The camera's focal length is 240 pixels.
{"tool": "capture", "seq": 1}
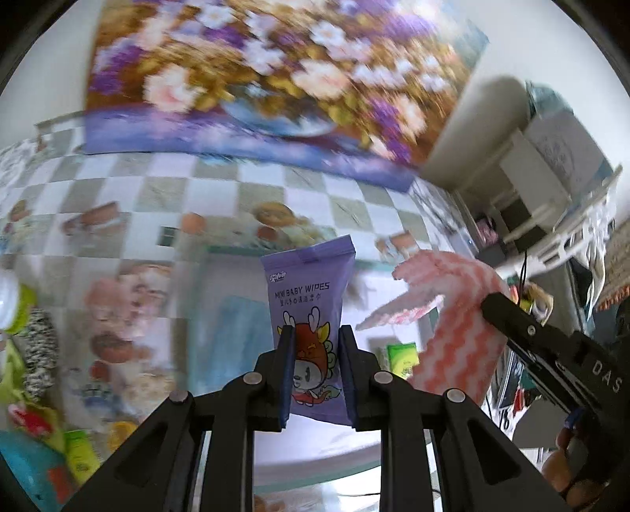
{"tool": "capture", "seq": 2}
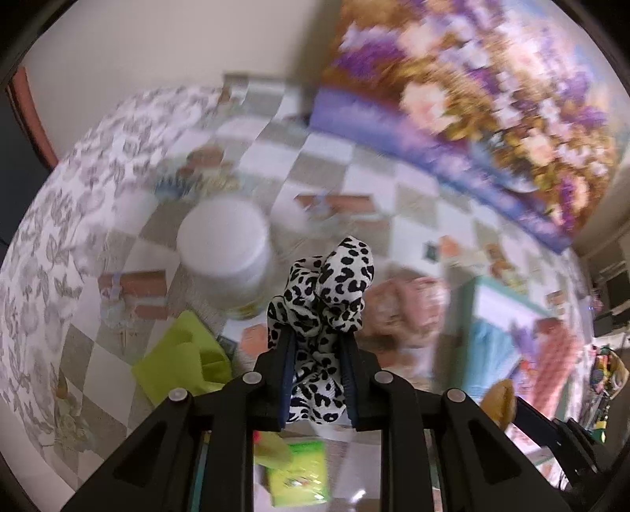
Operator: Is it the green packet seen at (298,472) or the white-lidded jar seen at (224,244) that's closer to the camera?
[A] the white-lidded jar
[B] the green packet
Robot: [A] the white-lidded jar
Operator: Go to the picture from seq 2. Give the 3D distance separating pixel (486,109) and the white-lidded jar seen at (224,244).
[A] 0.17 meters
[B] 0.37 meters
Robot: [B] 0.37 meters
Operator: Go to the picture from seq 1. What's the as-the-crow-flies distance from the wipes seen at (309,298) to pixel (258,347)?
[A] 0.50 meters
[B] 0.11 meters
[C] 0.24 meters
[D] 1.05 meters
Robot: [B] 0.11 meters
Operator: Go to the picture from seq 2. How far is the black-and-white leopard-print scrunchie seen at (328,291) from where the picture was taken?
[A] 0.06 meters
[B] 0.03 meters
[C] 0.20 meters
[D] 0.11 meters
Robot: [D] 0.11 meters
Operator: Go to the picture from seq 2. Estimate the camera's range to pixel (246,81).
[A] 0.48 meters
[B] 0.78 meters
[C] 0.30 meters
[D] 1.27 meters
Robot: [C] 0.30 meters
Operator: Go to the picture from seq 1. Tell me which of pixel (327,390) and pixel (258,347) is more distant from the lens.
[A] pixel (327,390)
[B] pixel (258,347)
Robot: [B] pixel (258,347)
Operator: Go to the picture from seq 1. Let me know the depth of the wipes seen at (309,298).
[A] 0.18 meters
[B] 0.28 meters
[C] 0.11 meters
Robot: [C] 0.11 meters
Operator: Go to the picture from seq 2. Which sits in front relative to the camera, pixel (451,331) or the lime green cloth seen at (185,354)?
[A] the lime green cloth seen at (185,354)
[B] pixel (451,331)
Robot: [A] the lime green cloth seen at (185,354)
